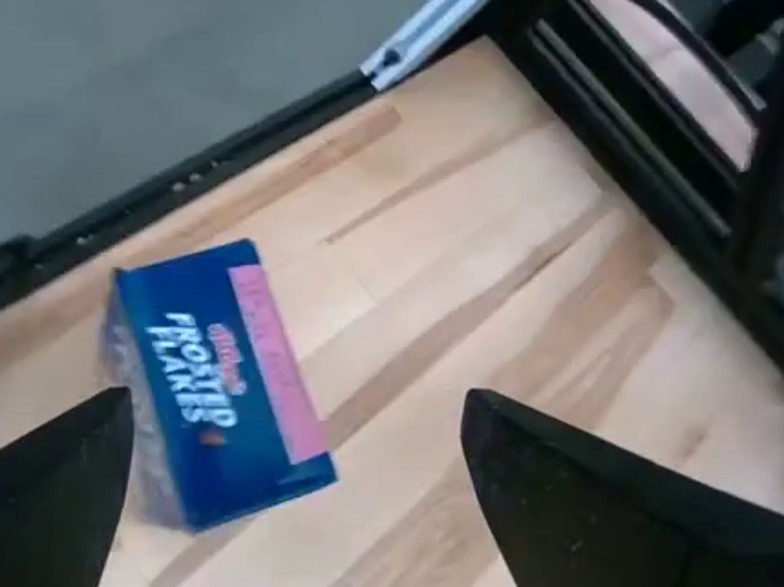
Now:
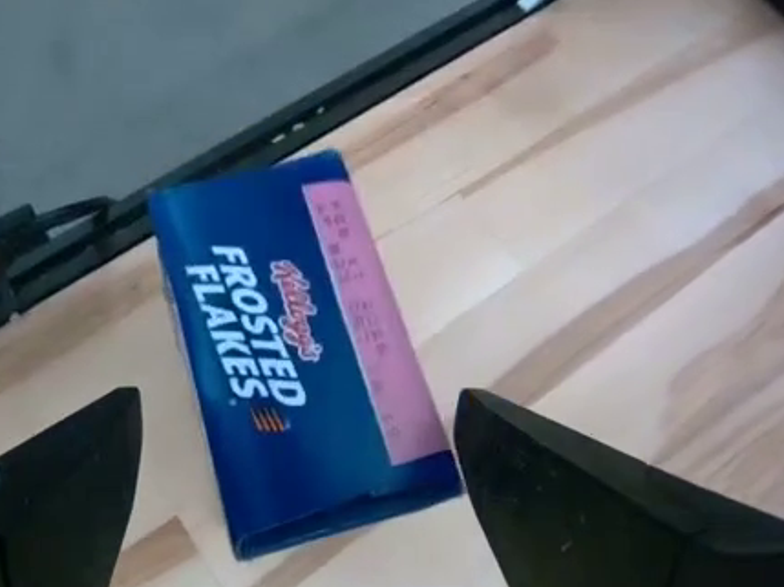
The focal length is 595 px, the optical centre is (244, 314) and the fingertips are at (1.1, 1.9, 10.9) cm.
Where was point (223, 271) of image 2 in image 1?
[175, 331]
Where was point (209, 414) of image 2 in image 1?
[167, 434]
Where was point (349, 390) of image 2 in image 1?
[263, 413]
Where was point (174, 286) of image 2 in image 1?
[137, 341]
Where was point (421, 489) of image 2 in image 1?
[310, 478]
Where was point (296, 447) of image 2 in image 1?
[229, 455]
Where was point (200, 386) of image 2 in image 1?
[160, 415]
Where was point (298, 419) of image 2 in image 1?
[230, 436]
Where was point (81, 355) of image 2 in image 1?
[6, 378]
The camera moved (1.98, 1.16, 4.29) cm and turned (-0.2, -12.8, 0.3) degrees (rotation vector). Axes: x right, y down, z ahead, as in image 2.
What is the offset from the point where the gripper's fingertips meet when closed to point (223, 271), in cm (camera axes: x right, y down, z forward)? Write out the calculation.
In image 1: (175, 331)
Lens distortion: small
With the camera's turn undone = (175, 331) rotated by (0.2, 12.8, -0.3) degrees = (309, 329)
Shift in x = 309 - 223 = 86 px
Pixels from centre = 309 - 244 = 65 px
Depth = (focal length * move right - pixels from centre * move ahead) / shift = (595 * 1.98 - 65 * 4.29) / 86 = (1178.1 - 278.85) / 86 = 899.25 / 86 = 10.5 cm
Right of the camera = (x - centre x) * depth / focal length = (223 - 244) * 10.5 / 595 = -0.4 cm
Down from the camera = (y - centre y) * depth / focal length = (271 - 314) * 10.5 / 595 = -0.8 cm
From the fingertips = (right, down, depth) - fingertips = (-0.4, -0.8, 10.5) - (1.1, 1.9, 10.9) = (-1.5, -2.7, -0.4) cm
Between the fingers? no
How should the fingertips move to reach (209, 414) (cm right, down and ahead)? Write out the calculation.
In image 1: (167, 434)
Lens distortion: small
With the camera's turn undone = (167, 434) rotated by (0.2, 12.8, -0.3) degrees = (301, 431)
Shift in x = 301 - 209 = 92 px
Pixels from centre = 301 - 244 = 57 px
Depth = (focal length * move right - pixels from centre * move ahead) / shift = (595 * 1.98 - 57 * 4.29) / 92 = (1178.1 - 244.53) / 92 = 933.57 / 92 = 10.1 cm
Right of the camera = (x - centre x) * depth / focal length = (209 - 244) * 10.1 / 595 = -0.6 cm
Down from the camera = (y - centre y) * depth / focal length = (414 - 314) * 10.1 / 595 = 1.7 cm
From the fingertips = (right, down, depth) - fingertips = (-0.6, 1.7, 10.1) - (1.1, 1.9, 10.9) = (-1.7, -0.2, -0.8) cm
Between the fingers? yes
